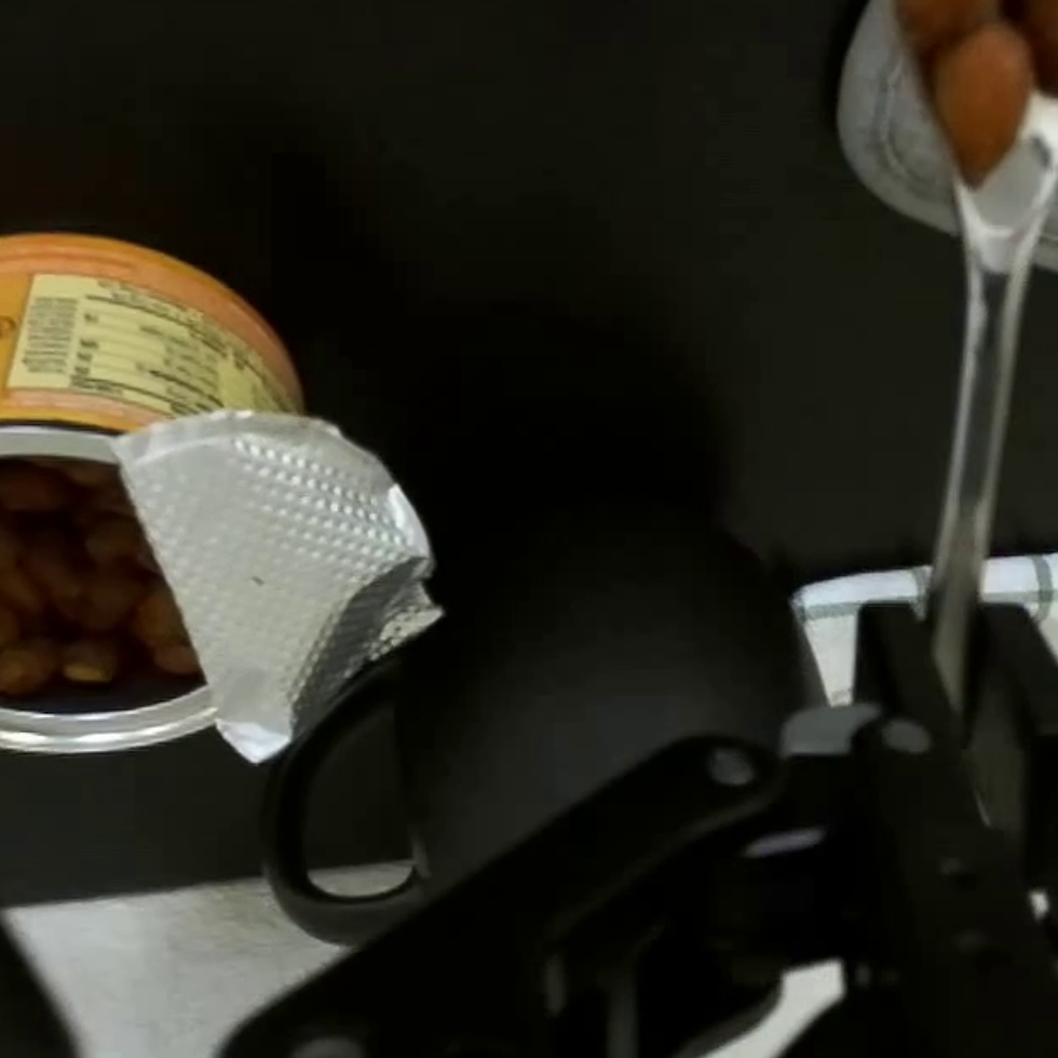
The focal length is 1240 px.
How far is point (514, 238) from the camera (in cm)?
26.3
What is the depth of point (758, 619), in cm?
28.9
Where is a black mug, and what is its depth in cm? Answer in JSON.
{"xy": [611, 650], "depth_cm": 26.4}
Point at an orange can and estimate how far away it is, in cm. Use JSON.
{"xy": [53, 339], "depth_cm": 21.5}
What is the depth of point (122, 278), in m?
0.233
